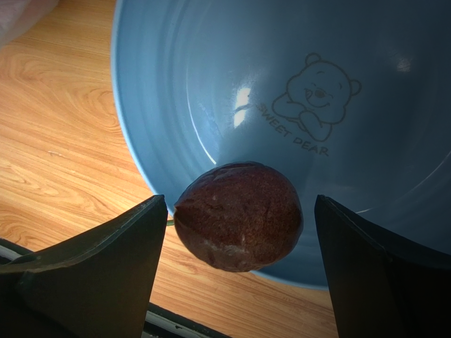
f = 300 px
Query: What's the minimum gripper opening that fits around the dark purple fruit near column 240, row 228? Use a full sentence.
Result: For the dark purple fruit near column 240, row 228, the width is 60 mm.
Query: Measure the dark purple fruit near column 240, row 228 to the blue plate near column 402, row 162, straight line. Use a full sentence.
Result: The direct distance between the dark purple fruit near column 240, row 228 and the blue plate near column 402, row 162 works out to 85 mm.
